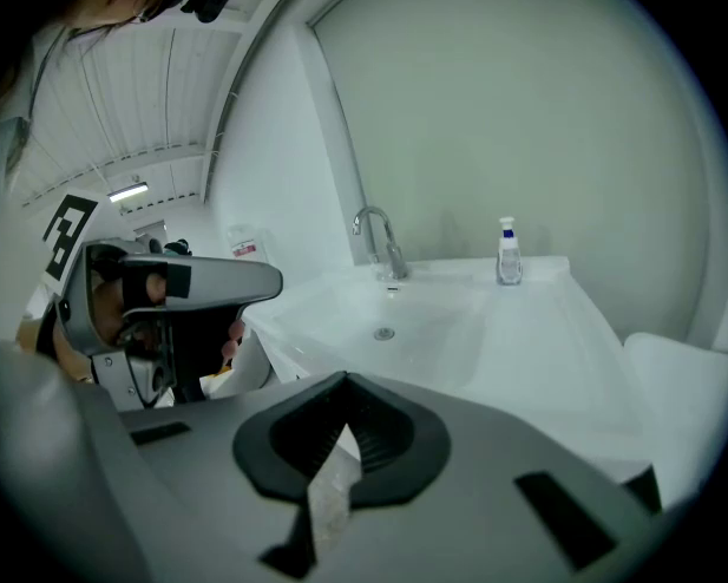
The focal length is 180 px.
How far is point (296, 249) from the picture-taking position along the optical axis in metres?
1.148

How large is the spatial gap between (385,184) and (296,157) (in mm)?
543

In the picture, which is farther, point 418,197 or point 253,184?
point 253,184

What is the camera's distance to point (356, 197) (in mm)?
821

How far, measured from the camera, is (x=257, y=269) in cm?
11.4

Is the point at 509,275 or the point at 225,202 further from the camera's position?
the point at 225,202

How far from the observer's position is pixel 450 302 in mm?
487

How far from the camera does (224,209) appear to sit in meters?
2.082

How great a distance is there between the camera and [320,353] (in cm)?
31.7

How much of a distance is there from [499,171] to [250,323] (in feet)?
3.396

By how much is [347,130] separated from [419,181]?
1.634ft

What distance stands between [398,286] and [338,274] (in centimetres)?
36.8

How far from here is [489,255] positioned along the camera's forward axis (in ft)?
1.964

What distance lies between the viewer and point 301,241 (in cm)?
107.3

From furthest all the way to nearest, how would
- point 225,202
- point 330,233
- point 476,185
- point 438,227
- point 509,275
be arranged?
point 225,202, point 330,233, point 438,227, point 476,185, point 509,275

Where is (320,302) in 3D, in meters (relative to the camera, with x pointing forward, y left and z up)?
(0.713, 0.179, -0.046)

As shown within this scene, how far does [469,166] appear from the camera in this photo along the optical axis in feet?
1.706

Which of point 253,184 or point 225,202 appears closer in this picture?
point 253,184

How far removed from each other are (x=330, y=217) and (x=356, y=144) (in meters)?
0.405

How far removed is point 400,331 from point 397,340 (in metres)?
0.040

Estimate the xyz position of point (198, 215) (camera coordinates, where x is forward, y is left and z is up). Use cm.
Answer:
(279.2, 358.4, 166.5)

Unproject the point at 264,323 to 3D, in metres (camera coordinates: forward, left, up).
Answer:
(0.481, 0.294, -0.098)

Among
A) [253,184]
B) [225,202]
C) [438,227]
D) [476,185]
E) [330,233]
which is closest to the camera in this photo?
[476,185]
